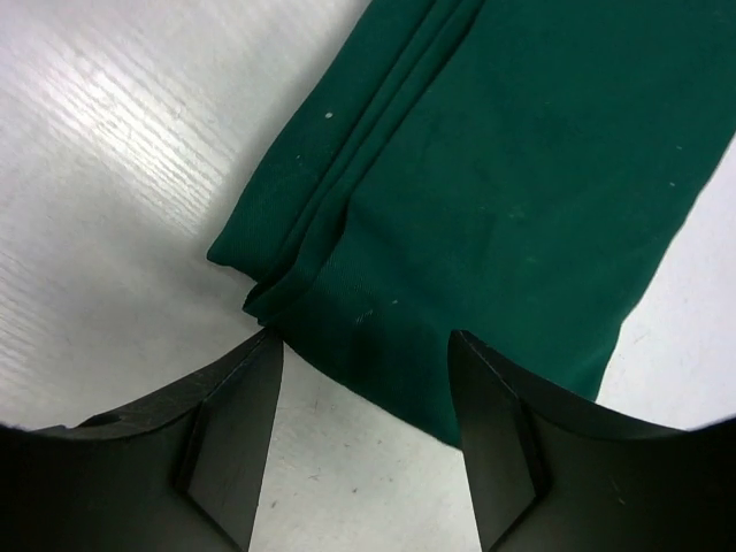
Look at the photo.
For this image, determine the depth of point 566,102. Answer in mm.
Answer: Estimated at 188 mm.
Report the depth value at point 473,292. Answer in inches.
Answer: It's roughly 7.0 in from the lens.
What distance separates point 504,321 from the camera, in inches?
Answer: Looks like 7.4 in.
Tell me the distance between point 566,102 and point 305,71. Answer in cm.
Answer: approx 10.9 cm
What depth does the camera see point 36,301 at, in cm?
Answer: Point 36,301 sits about 13.7 cm away.
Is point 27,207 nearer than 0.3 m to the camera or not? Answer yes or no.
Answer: yes
